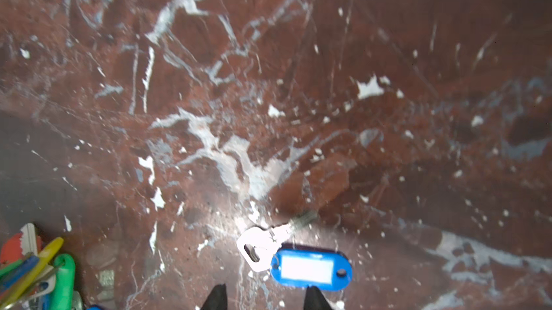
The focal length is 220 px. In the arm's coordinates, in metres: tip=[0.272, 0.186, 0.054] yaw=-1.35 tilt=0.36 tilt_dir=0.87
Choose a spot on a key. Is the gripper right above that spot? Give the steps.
Key: pixel (258, 243)
Where the gripper would land: (276, 241)
Error right in the picture ≈ -0.011 m
Error up in the picture ≈ -0.003 m
Picture right, in the arm's axes = (cos(yaw), sin(yaw)) = (cos(-1.35), sin(-1.35)) = (0.219, -0.976)
Picture up, in the arm's axes = (-sin(yaw), cos(yaw)) = (0.976, 0.219)
Move = error right · picture right + error up · picture up = -0.011 · (0.219, -0.976) + (-0.003) · (0.976, 0.219) = (-0.005, 0.010) m
Goal = tip + move = (0.272, 0.186) + (-0.005, 0.010) = (0.267, 0.196) m
Length of the move = √((-0.005)² + 0.010²) = 0.011 m
Lined up (within 0.02 m)? 0.011 < 0.02, so yes
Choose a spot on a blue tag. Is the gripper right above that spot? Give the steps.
Blue tag: pixel (300, 268)
Where the gripper would land: (276, 241)
Error right in the picture ≈ 0.015 m
Error up in the picture ≈ -0.014 m
Picture right, in the arm's axes = (cos(yaw), sin(yaw)) = (cos(-1.35), sin(-1.35)) = (0.219, -0.976)
Picture up, in the arm's axes = (-sin(yaw), cos(yaw)) = (0.976, 0.219)
Move = error right · picture right + error up · picture up = 0.015 · (0.219, -0.976) + (-0.014) · (0.976, 0.219) = (-0.010, -0.018) m
Goal = tip + move = (0.272, 0.186) + (-0.010, -0.018) = (0.262, 0.168) m
Length of the move = √((-0.010)² + (-0.018)²) = 0.021 m
Lined up (within 0.02 m)? 0.021 ≥ 0.02, so no
